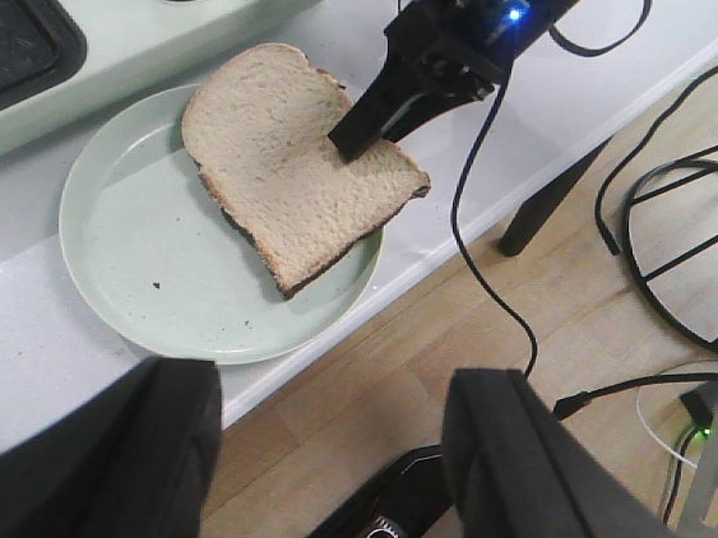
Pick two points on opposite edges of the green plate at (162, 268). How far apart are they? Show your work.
Real span ≈ 17.1 cm
Edges: (83, 152), (316, 334)
Apparent span = √((316 − 83)² + (334 − 152)²) = 296 px
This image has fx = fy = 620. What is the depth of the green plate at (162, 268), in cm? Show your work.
Depth = focal length × real span / apparent span = 620 × 17.1 / 296 = 35.8 cm
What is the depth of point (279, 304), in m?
0.361
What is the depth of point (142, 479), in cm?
8.2
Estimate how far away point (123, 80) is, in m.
0.363
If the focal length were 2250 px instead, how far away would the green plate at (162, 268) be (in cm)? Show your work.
Depth = focal length × real span / apparent span = 2250 × 17.1 / 296 = 130.0 cm
